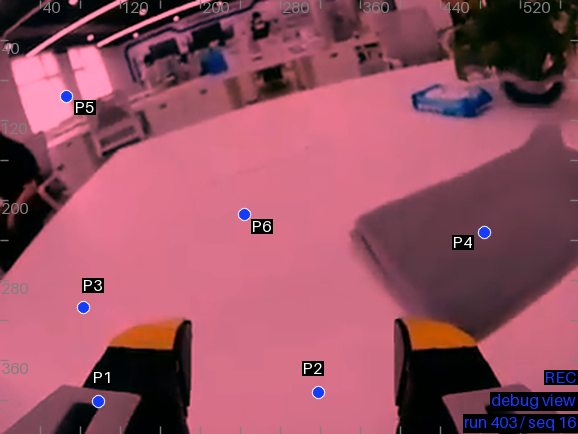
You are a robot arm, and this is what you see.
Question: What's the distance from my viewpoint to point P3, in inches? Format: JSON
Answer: {"answer_in": 14.2}

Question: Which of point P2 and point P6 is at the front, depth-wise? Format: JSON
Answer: {"answer": "point P2"}

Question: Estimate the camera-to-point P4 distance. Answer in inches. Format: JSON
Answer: {"answer_in": 11.6}

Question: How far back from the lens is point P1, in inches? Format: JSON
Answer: {"answer_in": 2.3}

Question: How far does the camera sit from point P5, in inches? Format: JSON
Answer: {"answer_in": 172.8}

